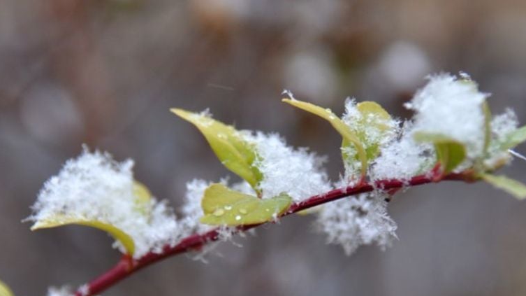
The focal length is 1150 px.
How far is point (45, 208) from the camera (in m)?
0.175
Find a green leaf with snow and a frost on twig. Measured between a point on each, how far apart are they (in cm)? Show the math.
Green leaf with snow: pixel (102, 224), depth ≈ 17.3 cm
Frost on twig: pixel (357, 222), depth ≈ 17.8 cm
Offset across the image ≈ 3.9 cm
Depth offset = 17.8 - 17.3 = 0.5 cm
Total distance = sqrt(offset across the image^2 + depth offset^2) = sqrt(3.9^2 + 0.5^2) = 3.9 cm
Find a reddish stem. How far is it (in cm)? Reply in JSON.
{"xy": [113, 279], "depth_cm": 17.4}
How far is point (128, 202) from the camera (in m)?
0.185
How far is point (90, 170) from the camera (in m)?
0.184
